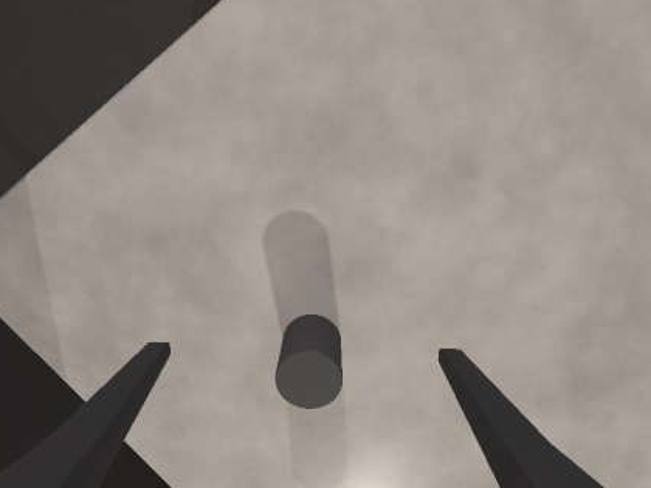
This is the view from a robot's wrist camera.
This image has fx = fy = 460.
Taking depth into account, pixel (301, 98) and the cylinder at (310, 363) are 17.5 cm apart.
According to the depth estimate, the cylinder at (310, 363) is 30.2 cm from the camera.
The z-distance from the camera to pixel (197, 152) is 31.7 cm.
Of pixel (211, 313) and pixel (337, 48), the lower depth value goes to pixel (337, 48).
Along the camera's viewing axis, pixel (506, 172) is 31.9 cm out.
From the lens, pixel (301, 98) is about 30.6 cm away.
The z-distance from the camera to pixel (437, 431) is 38.2 cm.
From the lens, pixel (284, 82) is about 30.3 cm away.
